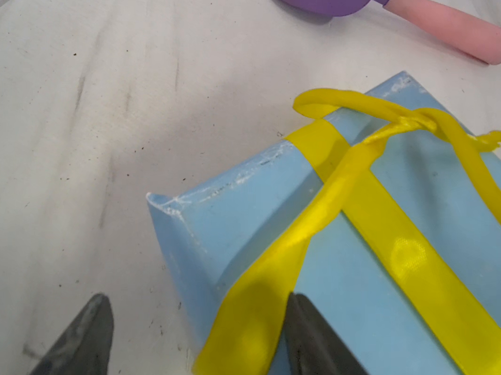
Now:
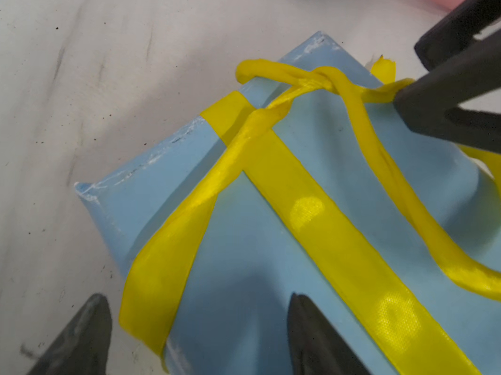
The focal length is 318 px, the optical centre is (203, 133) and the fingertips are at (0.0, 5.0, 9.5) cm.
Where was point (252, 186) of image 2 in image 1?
[349, 225]
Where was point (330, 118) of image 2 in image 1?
[422, 161]
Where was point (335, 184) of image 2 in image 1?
[435, 233]
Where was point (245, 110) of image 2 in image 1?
[340, 142]
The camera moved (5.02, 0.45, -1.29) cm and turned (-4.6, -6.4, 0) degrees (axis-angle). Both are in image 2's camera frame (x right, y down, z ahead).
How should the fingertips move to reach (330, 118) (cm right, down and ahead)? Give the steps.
Match in image 1: (422, 161)
Lens distortion: small
Without the rotation = (422, 161) rotated by (4.6, 6.4, 0) degrees = (478, 137)
Shift in x = 478 - 330 = 148 px
Pixels from centre = 478 - 203 = 275 px
Depth = (focal length × move right - pixels from centre × move ahead) / shift = (318 × 5.02 - 275 × (-1.29)) / 148 = (1596.36 - (-354.75)) / 148 = 1951.11 / 148 = 13.2 cm
Right of the camera = (x - centre x) × depth / focal length = (330 - 203) × 13.2 / 318 = 5.3 cm
Down from the camera = (y - centre y) × depth / focal length = (118 - 133) × 13.2 / 318 = -0.6 cm
From the fingertips = (right, down, depth) - fingertips = (5.3, -0.6, 13.2) - (0.0, 5.0, 9.5) = (5.3, -5.6, 3.7) cm
Would the fingertips close on that exact spot? no
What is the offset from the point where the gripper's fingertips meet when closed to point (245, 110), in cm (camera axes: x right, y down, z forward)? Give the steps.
Match in image 1: (340, 142)
Lens distortion: small
Without the rotation = (340, 142) rotated by (4.6, 6.4, 0) degrees = (385, 116)
Shift in x = 385 - 245 = 140 px
Pixels from centre = 385 - 203 = 182 px
Depth = (focal length × move right - pixels from centre × move ahead) / shift = (318 × 5.02 - 182 × (-1.29)) / 140 = (1596.36 - (-234.78)) / 140 = 1831.14 / 140 = 13.1 cm
Right of the camera = (x - centre x) × depth / focal length = (245 - 203) × 13.1 / 318 = 1.7 cm
Down from the camera = (y - centre y) × depth / focal length = (110 - 133) × 13.1 / 318 = -0.9 cm
From the fingertips = (right, down, depth) - fingertips = (1.7, -0.9, 13.1) - (0.0, 5.0, 9.5) = (1.7, -5.9, 3.6) cm
Would the fingertips close on that exact spot? no
